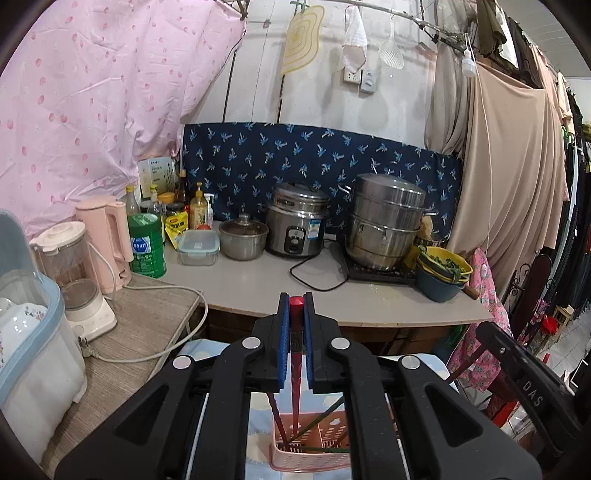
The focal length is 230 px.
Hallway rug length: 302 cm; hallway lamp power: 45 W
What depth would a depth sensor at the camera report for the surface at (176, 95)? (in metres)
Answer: Around 0.705 metres.
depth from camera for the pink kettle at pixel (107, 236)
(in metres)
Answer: Roughly 0.419 metres.
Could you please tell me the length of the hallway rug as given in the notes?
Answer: The hallway rug is 302 cm long.
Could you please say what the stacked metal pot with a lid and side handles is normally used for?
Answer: Steaming or cooking food
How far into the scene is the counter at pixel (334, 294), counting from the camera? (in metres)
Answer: Its depth is about 0.699 metres.
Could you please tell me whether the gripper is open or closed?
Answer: Closed, or nearly so
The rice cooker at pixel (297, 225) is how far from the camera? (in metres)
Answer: Somewhere near 0.815 metres.
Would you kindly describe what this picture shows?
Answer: A gripper holds a red stick over a pink basket in a home kitchen, with pots, appliances and bottles on the counters and clothes hanging on the right.
